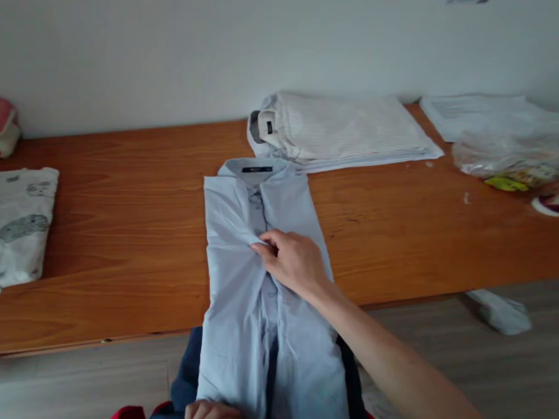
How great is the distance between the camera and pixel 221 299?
35.1 centimetres

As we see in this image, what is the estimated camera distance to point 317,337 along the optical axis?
1.181ft

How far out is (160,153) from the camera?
1.892 feet

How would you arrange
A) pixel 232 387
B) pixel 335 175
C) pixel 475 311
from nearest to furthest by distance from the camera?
pixel 232 387, pixel 335 175, pixel 475 311

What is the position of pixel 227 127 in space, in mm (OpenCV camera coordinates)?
(-127, -246, 654)

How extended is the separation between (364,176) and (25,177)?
676 mm

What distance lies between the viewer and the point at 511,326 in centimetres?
90.7

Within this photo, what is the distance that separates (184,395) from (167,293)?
0.239 meters

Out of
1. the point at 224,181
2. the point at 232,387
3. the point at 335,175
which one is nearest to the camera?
the point at 232,387

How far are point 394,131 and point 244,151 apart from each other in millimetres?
316

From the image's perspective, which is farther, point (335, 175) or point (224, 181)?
point (335, 175)

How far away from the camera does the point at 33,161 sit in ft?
1.749

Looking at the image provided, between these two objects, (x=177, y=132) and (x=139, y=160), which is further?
(x=177, y=132)

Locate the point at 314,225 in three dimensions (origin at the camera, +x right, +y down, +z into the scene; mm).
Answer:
(57, 41, 480)

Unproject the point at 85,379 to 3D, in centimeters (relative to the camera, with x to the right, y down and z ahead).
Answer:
(-61.5, 71.5, 65.2)

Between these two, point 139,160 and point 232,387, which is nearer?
point 232,387

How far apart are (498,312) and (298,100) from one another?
1060 millimetres

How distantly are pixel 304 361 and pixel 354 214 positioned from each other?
337 mm

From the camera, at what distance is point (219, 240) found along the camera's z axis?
1.372 ft

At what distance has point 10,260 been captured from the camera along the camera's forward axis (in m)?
0.350

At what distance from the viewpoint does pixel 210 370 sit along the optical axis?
33.1 cm

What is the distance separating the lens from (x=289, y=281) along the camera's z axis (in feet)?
1.176

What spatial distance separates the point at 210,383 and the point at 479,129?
0.776m
